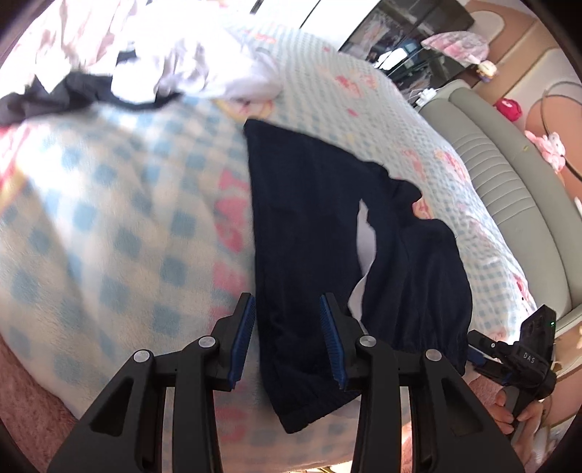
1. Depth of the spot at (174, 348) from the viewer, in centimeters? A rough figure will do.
About 9 cm
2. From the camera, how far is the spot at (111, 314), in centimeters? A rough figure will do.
About 8 cm
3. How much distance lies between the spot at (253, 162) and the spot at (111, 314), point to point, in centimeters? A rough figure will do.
About 16 cm
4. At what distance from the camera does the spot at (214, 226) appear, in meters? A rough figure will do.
About 0.14 m
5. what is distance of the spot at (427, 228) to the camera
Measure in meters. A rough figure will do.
About 0.30 m
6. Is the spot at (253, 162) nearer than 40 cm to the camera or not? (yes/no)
Yes
